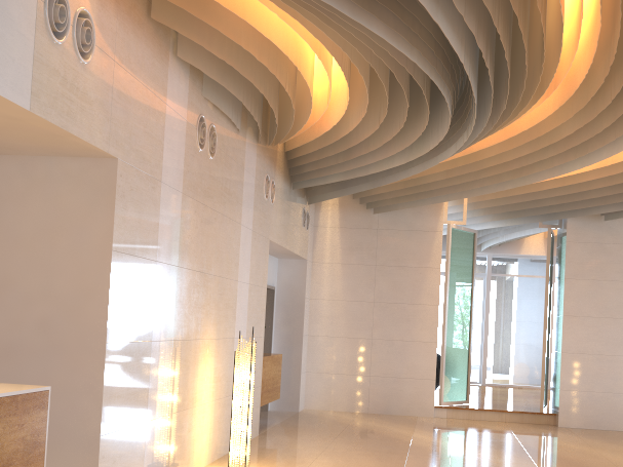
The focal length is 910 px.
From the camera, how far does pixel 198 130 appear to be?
8540mm

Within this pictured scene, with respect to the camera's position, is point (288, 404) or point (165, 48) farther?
point (288, 404)

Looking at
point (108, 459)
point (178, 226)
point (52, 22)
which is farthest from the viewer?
point (178, 226)

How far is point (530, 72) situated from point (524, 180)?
3.15 meters

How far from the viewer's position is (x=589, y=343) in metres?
15.1

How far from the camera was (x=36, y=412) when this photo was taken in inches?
208

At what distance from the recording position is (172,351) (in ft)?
26.1

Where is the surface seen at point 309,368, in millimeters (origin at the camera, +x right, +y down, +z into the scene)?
(-37, 2397, 15993)

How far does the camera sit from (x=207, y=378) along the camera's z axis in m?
9.18

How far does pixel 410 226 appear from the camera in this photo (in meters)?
16.0

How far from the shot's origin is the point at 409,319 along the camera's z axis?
15.8 m

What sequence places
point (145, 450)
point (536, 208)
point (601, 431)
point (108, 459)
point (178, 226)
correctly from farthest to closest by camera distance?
1. point (536, 208)
2. point (601, 431)
3. point (178, 226)
4. point (145, 450)
5. point (108, 459)

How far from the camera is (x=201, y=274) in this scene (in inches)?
347

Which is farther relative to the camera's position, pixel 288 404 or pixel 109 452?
pixel 288 404

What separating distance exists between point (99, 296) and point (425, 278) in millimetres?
10091

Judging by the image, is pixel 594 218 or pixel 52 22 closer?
pixel 52 22

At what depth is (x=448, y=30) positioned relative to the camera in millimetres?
6275

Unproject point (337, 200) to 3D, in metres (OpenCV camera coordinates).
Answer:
(0.46, -0.58, 16.25)

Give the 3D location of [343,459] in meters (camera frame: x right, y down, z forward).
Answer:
(0.36, 2.55, 10.16)

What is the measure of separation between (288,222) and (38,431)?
851 cm

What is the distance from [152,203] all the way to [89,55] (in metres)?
1.61

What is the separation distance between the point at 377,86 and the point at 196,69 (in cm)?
279

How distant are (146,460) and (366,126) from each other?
5.16 metres
